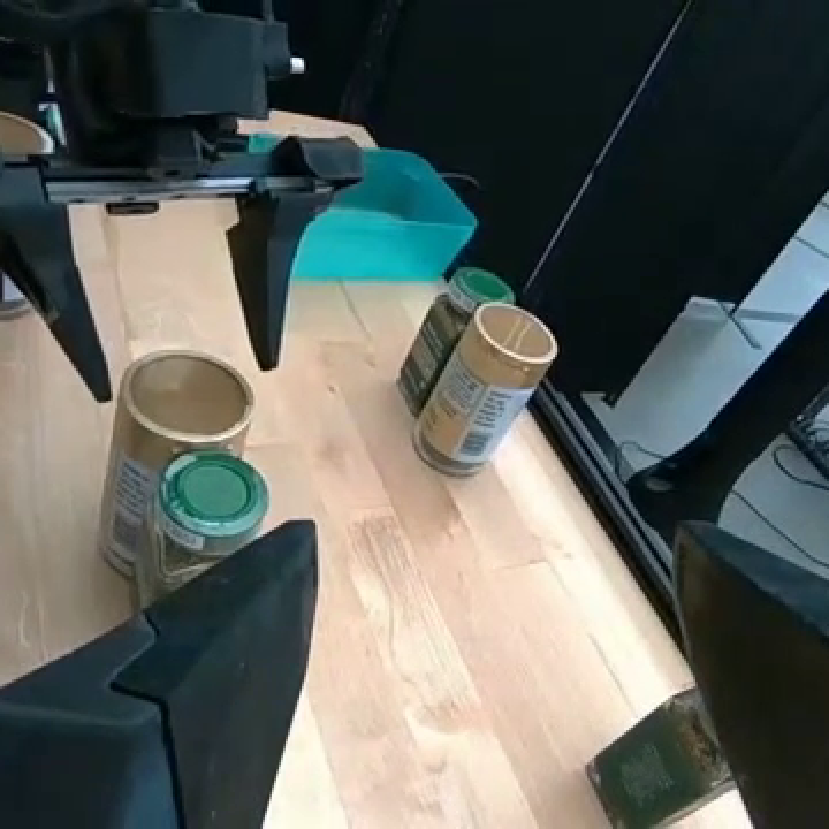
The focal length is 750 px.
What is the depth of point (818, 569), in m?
2.079
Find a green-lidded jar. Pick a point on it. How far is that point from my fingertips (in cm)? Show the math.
Where the fingertips would meet: at (496, 546), depth ≈ 10.9 cm
Green-lidded jar: at (473, 288), depth ≈ 50.6 cm
Ahead = object depth − fingertip depth = 50.6 − 10.9 = 39.7 cm
Right of the fingertips ≈ 2.3 cm
Down from the fingertips ≈ -10.6 cm
Total distance = √(ahead² + right² + down²) = √(39.7² + 2.3² + (-10.6)²) = 41.2 cm
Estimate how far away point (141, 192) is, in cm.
29.6
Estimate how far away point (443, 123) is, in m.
1.430
